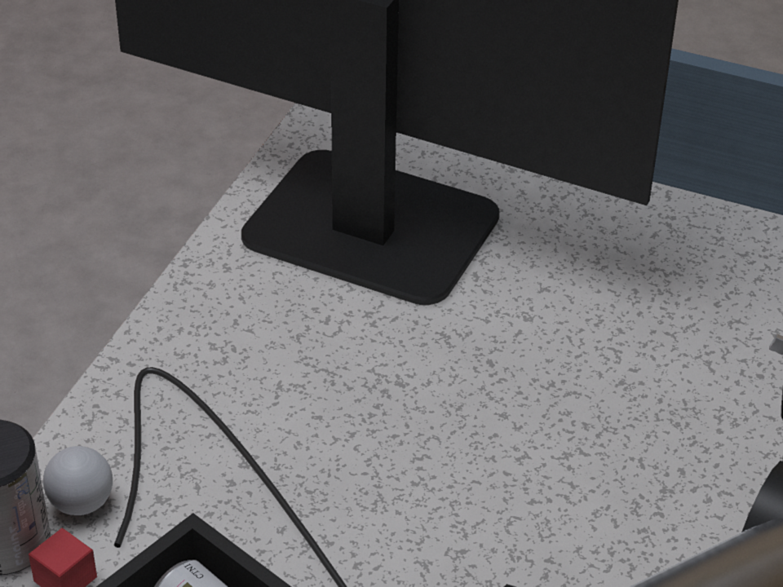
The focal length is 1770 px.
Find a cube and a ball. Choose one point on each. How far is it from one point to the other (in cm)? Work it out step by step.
Cube: pixel (63, 562), depth ≈ 138.2 cm
Ball: pixel (77, 480), depth ≈ 142.8 cm
Offset in the image plane ≈ 5.9 cm
Depth offset = 142.8 - 138.2 = 4.6 cm
Distance = √(offset in the image plane² + depth offset²) = √(5.9² + 4.6²) = 7.5 cm
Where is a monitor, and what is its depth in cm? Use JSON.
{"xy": [431, 86], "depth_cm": 159.9}
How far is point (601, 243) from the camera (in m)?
1.734
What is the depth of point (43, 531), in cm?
141.8
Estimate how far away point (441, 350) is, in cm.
161.9
